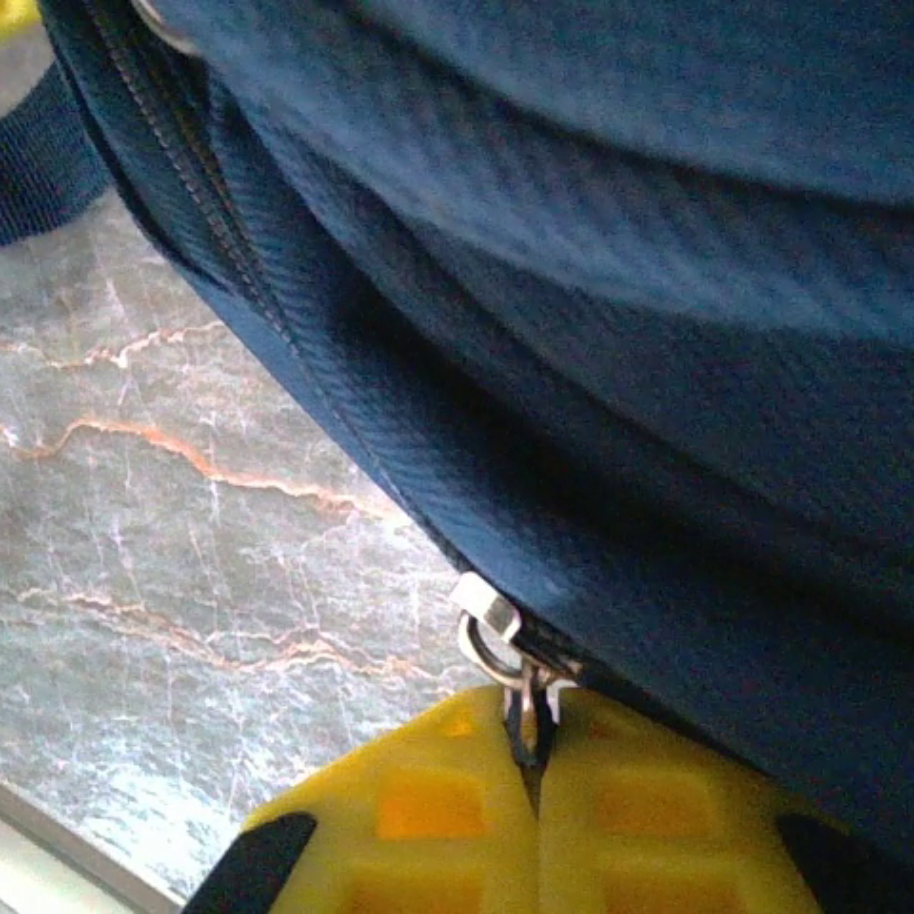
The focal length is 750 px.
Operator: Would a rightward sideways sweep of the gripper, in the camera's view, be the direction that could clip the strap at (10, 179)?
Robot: no
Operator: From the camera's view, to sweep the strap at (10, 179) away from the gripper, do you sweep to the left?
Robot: yes
